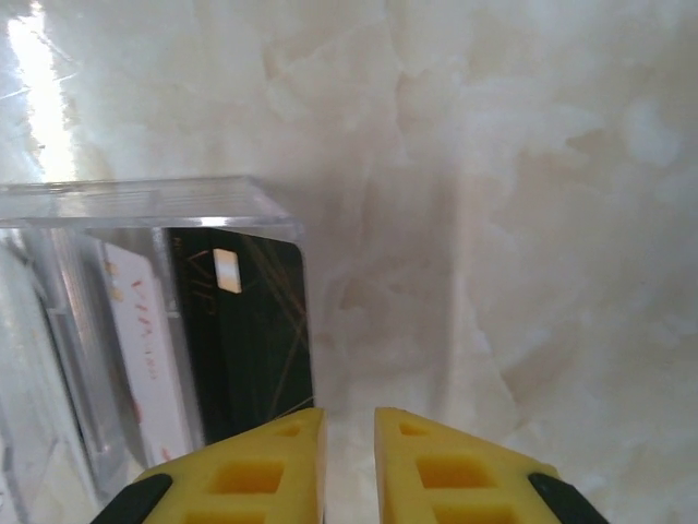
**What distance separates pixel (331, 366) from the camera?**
17.5 centimetres

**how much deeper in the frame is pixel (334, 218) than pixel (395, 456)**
8.7 centimetres

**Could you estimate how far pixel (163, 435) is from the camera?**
12.6 centimetres

